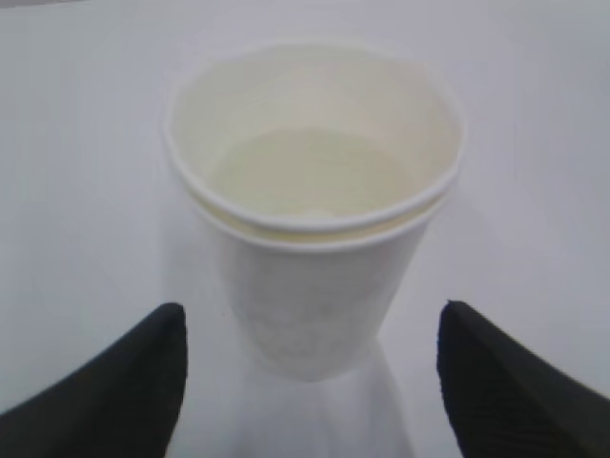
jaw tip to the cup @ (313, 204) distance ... 6.1 centimetres
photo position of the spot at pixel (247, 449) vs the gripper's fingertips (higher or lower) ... lower
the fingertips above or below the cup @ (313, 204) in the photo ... below
